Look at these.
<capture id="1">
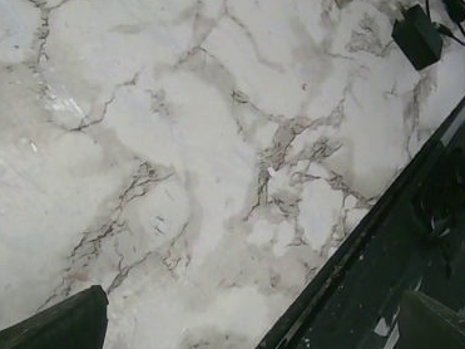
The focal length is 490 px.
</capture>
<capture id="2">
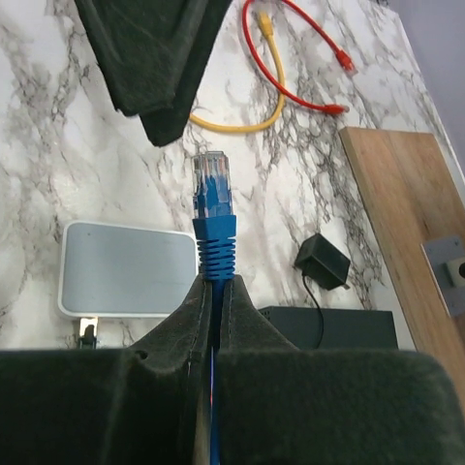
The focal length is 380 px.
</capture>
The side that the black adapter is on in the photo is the right.
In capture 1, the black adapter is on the right.
